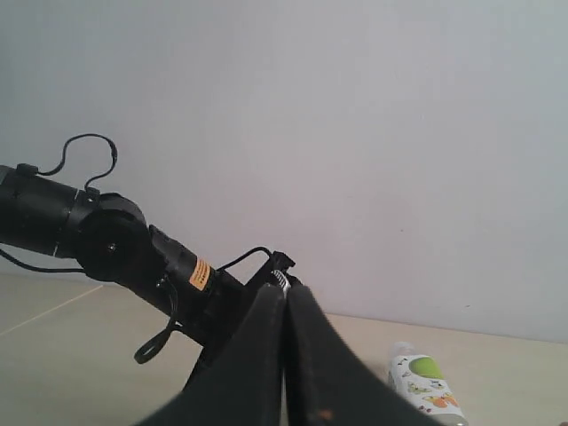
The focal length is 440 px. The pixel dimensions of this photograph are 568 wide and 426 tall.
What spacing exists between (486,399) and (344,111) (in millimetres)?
434

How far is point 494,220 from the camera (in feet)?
2.08

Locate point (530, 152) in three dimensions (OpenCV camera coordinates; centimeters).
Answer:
(33.2, -6.0, 59.2)

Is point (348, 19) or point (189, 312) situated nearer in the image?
point (189, 312)

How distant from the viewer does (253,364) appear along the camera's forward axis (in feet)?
0.26

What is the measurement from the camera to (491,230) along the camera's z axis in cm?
64.1

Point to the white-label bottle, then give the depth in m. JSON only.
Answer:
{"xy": [426, 384], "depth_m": 0.480}

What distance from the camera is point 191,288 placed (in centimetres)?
40.6

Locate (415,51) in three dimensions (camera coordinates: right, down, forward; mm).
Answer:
(186, -204, 616)

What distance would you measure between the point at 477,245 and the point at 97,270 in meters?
0.53

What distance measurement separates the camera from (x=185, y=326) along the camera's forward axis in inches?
16.24

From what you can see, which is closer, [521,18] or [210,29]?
[521,18]

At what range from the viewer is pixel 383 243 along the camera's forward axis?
0.72m

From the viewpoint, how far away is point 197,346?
0.74 metres

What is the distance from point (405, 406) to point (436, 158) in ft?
2.04

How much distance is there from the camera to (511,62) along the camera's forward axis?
57.2cm

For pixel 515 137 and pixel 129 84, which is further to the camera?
pixel 129 84

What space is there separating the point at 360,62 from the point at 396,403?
63.5cm
